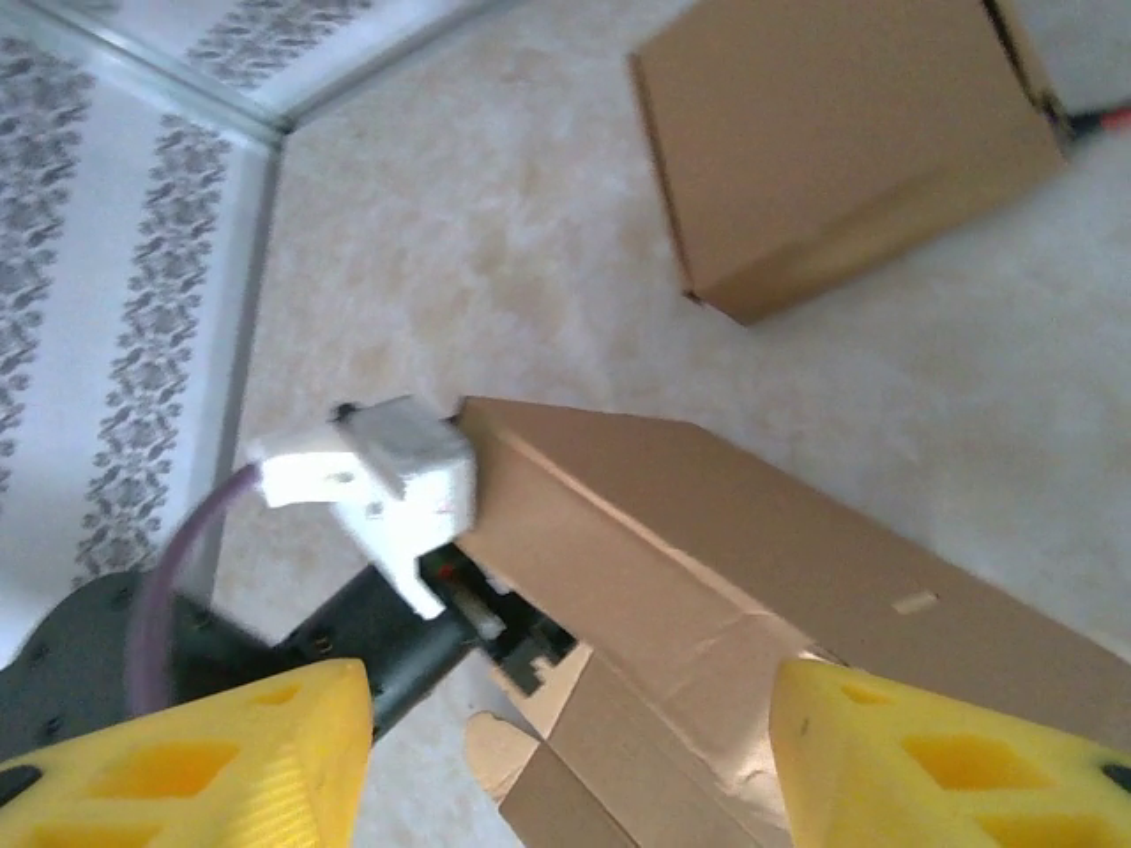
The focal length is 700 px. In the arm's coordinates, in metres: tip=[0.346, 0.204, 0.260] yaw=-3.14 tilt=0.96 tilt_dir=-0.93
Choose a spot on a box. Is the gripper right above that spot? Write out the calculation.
Box: pixel (826, 133)
Spot straight below the gripper: (965, 641)
Error right in the image ≈ -0.012 m
Error up in the image ≈ 0.207 m
Image right, in the arm's axes = (cos(yaw), sin(yaw)) = (cos(-3.14), sin(-3.14)) = (-1.000, -0.002)
Image up, in the arm's axes = (-sin(yaw), cos(yaw)) = (0.002, -1.000)
Move = error right · image right + error up · image up = -0.012 · (-1.000, -0.002) + 0.207 · (0.002, -1.000) = (0.012, -0.207) m
Goal = tip + move = (0.346, 0.204) + (0.012, -0.207) = (0.358, -0.003) m
Length of the move = √(0.012² + (-0.207)²) = 0.207 m
Lined up (within 0.02 m)? 0.207 ≥ 0.02, so no
